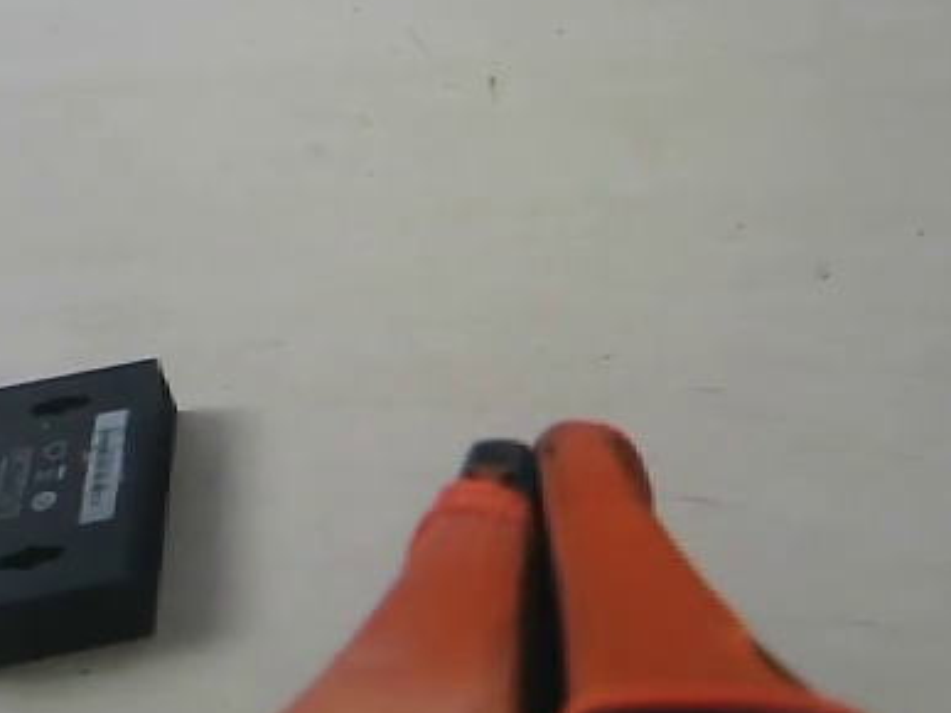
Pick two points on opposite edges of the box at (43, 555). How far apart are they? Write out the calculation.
Actual size ≈ 8.4 cm
Endpoints: (32, 661), (63, 377)
Size in the image = sqrt((63 - 32)^2 + (661 - 377)^2) = 286 px
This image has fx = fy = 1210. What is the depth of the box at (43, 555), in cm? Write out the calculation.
Distance = focal length * actual size / size in the image = 1210 * 8.4 / 286 = 35.5 cm
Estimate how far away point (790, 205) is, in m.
0.438
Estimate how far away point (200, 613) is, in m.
0.325
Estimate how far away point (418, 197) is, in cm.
46.8
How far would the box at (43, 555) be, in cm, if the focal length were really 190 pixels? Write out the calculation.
Distance = focal length * actual size / size in the image = 190 * 8.4 / 286 = 5.6 cm
